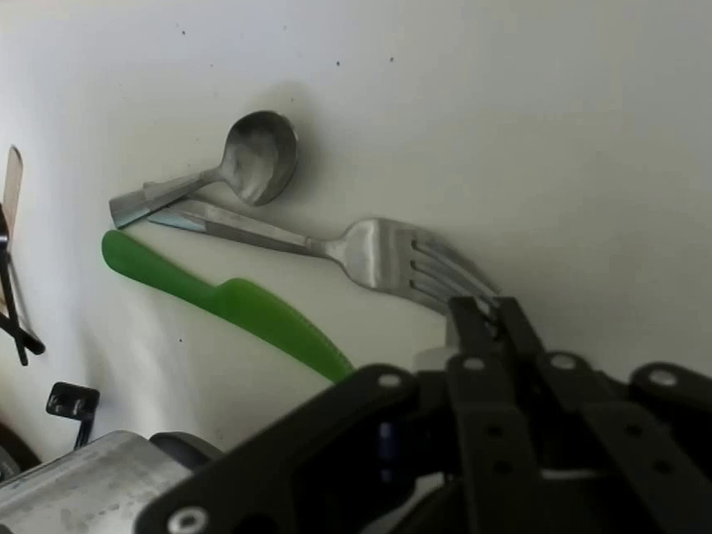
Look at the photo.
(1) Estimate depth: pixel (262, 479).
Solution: Looks like 9.3 centimeters.
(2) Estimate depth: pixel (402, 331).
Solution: Looks like 21.0 centimeters.
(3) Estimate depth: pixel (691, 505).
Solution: Looks like 7.6 centimeters.
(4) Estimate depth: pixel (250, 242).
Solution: Looks like 24.9 centimeters.
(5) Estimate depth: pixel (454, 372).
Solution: Looks like 12.4 centimeters.
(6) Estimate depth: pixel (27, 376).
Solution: Looks like 46.3 centimeters.
